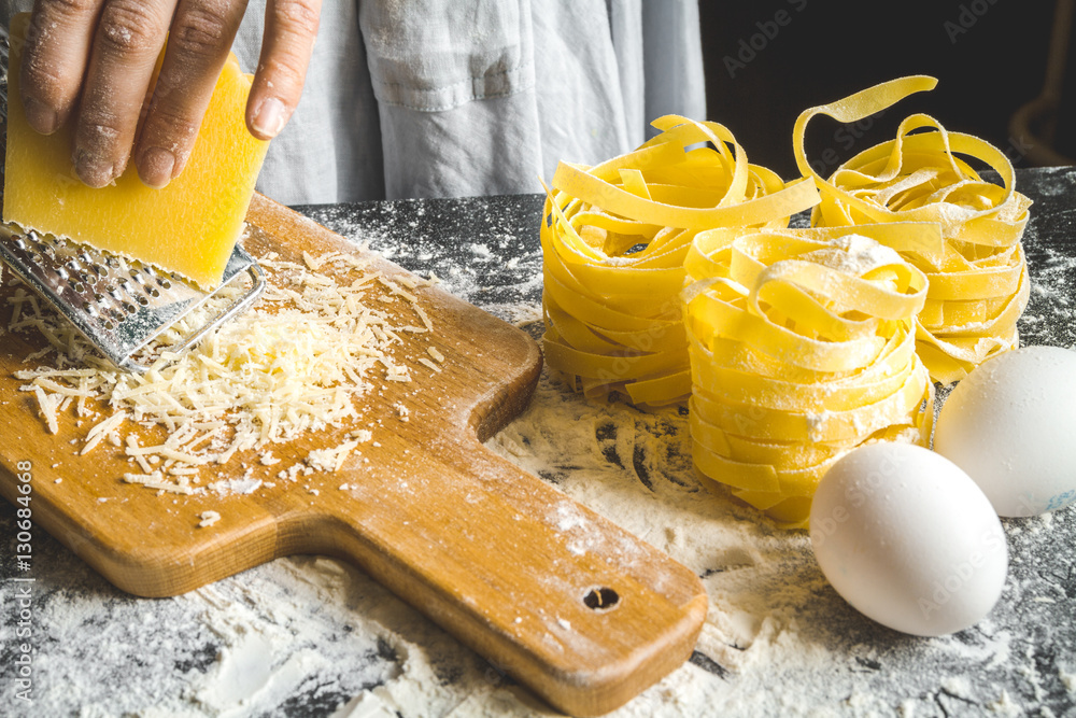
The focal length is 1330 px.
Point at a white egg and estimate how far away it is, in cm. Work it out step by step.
Position in the image: (909, 539)
Edge pixels: (830, 468), (989, 610)
Apparent span = sqrt((989 - 830)^2 + (610 - 468)^2) = 213 px
True span ≈ 5.5 cm
Distance = focal length * true span / apparent span = 1330 * 5.5 / 213 = 34.3 cm
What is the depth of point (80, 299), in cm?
41.4
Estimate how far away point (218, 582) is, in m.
0.373
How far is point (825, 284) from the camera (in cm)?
37.0
